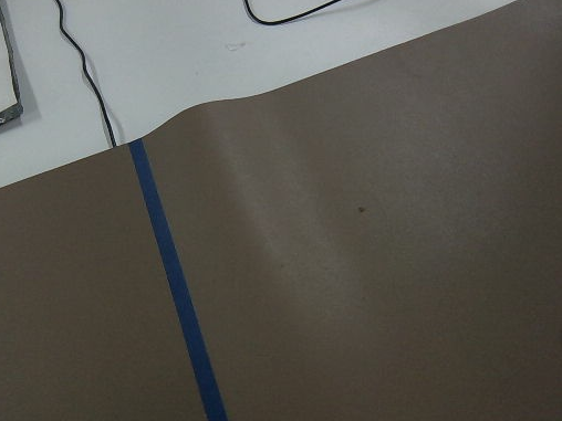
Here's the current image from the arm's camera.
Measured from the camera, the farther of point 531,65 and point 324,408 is point 531,65.
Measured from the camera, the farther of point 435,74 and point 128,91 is point 128,91.
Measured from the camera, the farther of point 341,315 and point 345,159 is point 345,159.
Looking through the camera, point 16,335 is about 0.30 metres away.
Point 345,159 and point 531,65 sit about 0.15 metres from each other.
